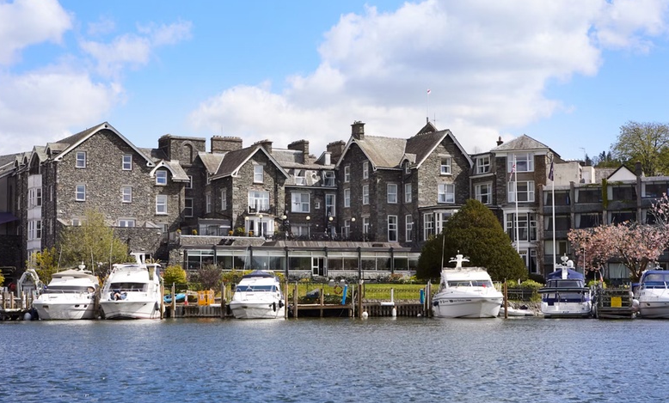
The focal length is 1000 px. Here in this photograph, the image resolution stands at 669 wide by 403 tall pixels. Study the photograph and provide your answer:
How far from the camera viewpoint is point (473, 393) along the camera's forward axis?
3272cm

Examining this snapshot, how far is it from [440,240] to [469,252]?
10.5ft

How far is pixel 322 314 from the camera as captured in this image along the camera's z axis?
67.5 metres

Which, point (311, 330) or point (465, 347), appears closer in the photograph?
point (465, 347)

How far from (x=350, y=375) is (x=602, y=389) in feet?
29.9

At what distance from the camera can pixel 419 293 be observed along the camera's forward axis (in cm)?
7330

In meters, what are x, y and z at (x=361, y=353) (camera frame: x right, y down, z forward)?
(1.20, 6.77, 44.31)

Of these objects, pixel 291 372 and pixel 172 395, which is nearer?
pixel 172 395

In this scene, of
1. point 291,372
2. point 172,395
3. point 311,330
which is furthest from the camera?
point 311,330

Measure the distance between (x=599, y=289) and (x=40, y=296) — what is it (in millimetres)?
37028

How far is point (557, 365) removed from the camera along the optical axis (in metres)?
40.0

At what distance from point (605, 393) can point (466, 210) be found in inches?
1744

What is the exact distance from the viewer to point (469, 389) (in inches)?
1326

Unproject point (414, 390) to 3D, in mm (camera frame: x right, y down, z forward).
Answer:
(2699, 6351, 33482)

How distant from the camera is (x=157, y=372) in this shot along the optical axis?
37.5 meters

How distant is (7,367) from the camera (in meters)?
38.6

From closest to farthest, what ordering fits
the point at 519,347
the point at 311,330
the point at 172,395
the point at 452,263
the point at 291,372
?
the point at 172,395
the point at 291,372
the point at 519,347
the point at 311,330
the point at 452,263

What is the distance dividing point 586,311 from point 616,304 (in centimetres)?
199

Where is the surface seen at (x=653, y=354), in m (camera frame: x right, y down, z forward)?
(13.83, 6.65, 43.42)

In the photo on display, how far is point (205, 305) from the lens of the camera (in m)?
66.5

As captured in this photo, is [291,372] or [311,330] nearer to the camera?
[291,372]

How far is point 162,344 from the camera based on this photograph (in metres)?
47.6

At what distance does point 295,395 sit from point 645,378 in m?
13.1
